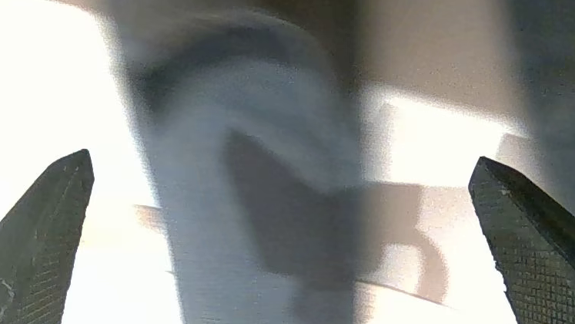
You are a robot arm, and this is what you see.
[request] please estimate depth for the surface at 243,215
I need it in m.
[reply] 0.164 meters.
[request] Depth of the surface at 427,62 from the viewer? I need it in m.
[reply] 0.188 meters.
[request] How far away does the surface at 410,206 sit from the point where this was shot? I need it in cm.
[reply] 19.4 centimeters.
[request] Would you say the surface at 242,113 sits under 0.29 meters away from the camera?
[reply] Yes.
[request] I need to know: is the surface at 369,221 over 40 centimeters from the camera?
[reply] No.
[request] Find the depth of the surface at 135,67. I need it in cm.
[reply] 17.6 centimeters.
